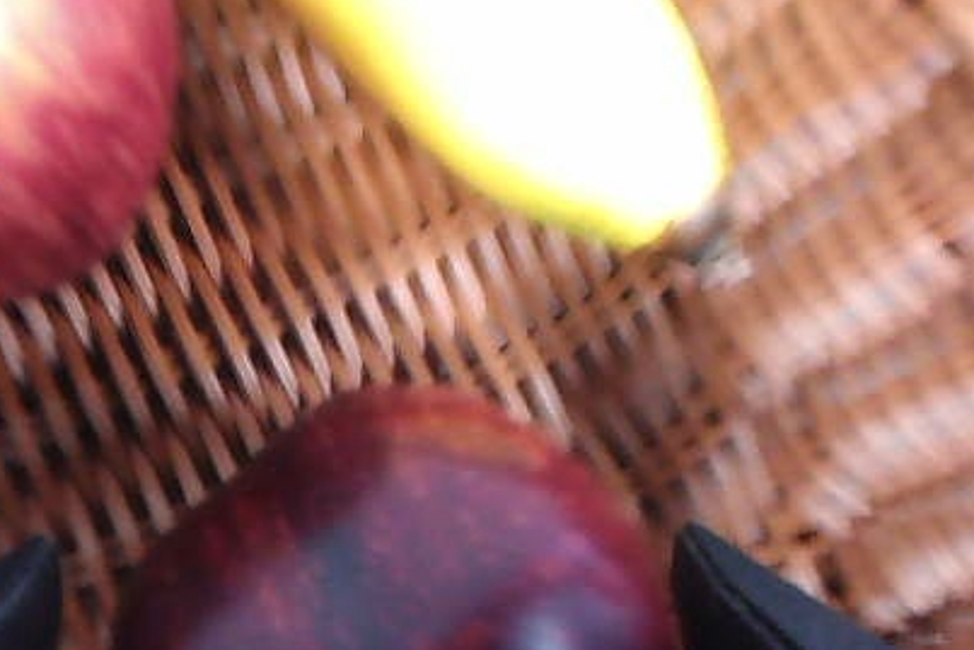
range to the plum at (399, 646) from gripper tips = 0.025 meters
